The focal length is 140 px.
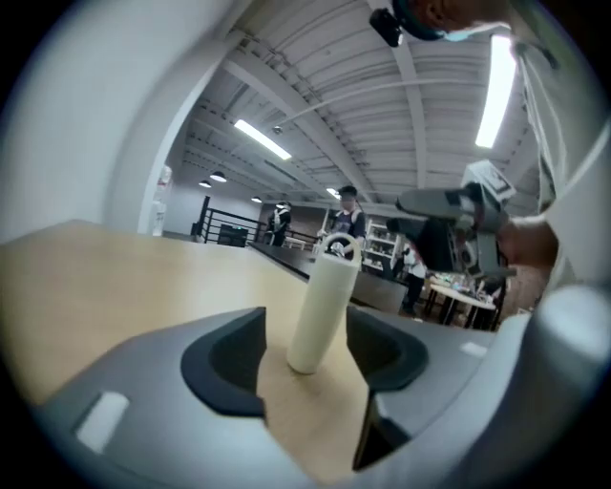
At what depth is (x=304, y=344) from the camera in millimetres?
180

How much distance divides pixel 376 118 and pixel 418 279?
2808 millimetres

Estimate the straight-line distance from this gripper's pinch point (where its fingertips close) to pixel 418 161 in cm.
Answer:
275.7

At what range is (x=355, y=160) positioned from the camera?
9.126ft

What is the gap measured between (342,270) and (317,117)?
2474 millimetres

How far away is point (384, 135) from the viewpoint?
5.921ft

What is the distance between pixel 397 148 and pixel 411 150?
24.7cm

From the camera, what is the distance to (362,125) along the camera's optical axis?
1.776 m

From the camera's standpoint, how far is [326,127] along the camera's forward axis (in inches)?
77.33

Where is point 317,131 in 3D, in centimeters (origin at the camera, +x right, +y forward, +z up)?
(16.1, 184.1, 162.9)

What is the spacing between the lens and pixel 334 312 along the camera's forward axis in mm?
169

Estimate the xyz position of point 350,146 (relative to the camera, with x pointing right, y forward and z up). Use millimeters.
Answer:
(830, 2363, 1767)

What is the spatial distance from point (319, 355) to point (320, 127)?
2.546m

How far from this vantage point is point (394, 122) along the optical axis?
4.899ft

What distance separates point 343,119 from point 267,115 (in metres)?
1.265

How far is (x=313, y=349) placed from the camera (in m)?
0.176

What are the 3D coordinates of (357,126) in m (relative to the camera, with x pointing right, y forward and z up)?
(0.789, 1.823, 1.773)

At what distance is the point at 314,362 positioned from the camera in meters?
0.180

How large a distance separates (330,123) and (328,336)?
2.683 m
